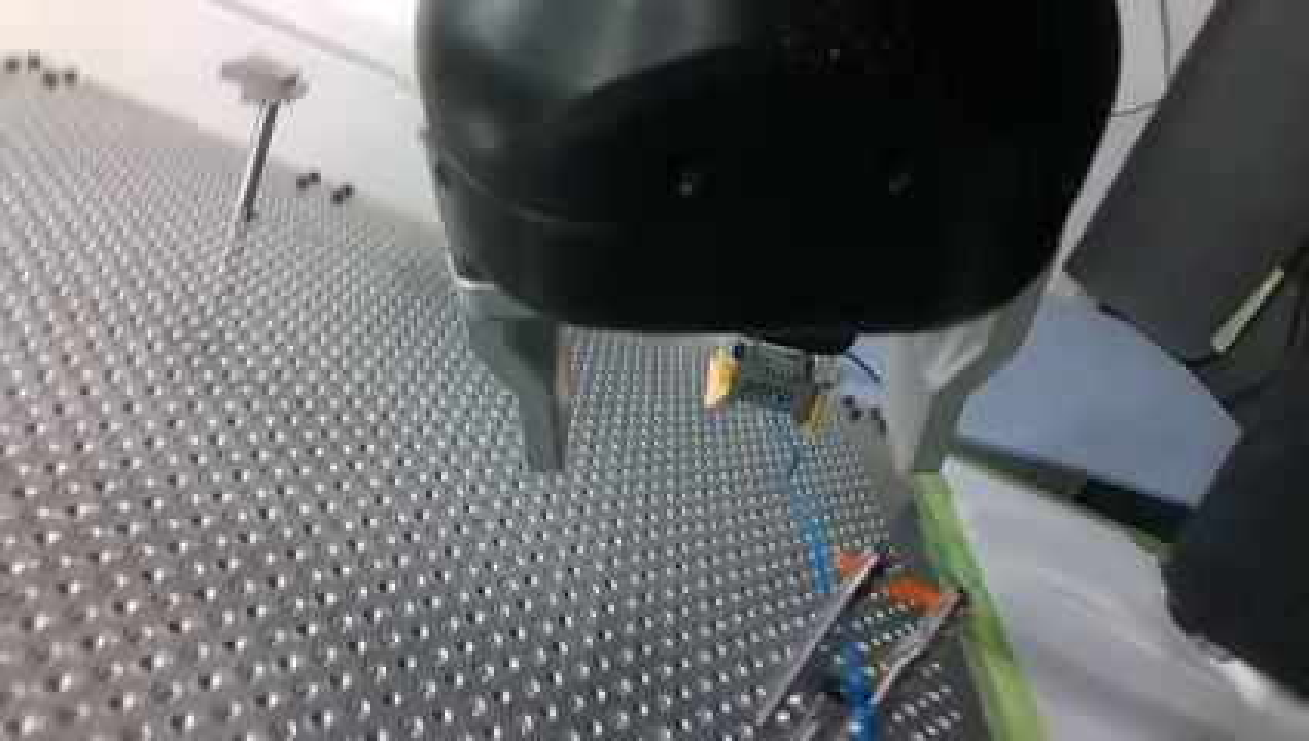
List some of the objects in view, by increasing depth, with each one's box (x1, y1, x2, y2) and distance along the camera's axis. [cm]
metal rod: [756, 556, 886, 726], 24.0 cm
metal rod: [871, 590, 966, 710], 24.8 cm
green tape: [911, 475, 1047, 741], 54.2 cm
metal post: [219, 56, 306, 238], 60.8 cm
metal rod: [232, 102, 281, 235], 65.5 cm
green tape: [1210, 269, 1284, 355], 125.8 cm

